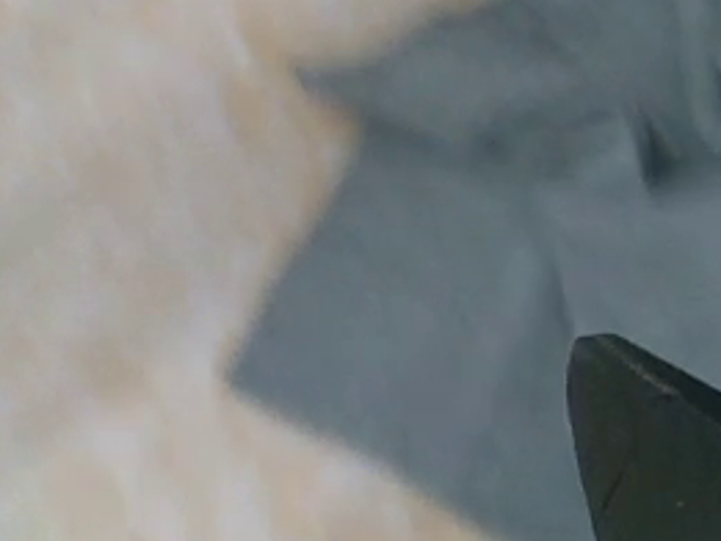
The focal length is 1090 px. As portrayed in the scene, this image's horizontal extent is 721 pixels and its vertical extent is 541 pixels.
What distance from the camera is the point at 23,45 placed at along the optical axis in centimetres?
35.2

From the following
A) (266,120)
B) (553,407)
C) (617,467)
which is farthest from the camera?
(266,120)

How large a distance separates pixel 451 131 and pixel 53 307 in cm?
12.9

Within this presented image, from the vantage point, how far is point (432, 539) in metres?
0.287

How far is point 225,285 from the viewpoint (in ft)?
1.037

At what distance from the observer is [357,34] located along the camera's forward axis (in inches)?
13.26

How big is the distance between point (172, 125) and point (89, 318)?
0.216 ft

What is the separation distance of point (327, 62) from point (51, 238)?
4.00 inches

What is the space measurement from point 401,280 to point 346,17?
9.1 cm

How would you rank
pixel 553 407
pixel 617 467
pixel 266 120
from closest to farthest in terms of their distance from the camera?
pixel 617 467, pixel 553 407, pixel 266 120

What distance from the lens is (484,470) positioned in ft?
0.926

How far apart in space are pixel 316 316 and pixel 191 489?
59 mm

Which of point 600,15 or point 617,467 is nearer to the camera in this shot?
point 617,467

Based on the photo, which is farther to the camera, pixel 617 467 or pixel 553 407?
pixel 553 407

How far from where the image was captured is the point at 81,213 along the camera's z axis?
12.97 inches

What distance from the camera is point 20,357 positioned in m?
0.317

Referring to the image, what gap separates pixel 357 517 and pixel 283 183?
0.328 feet

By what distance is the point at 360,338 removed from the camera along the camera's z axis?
0.985ft

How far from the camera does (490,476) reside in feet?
0.925

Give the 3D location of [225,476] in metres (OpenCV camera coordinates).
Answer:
(-0.037, 0.056, 0.299)

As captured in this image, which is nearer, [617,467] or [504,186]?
[617,467]

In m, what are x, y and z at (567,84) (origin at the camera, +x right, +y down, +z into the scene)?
(0.058, -0.053, 0.307)

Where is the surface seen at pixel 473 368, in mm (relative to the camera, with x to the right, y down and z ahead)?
(29, 25, 289)
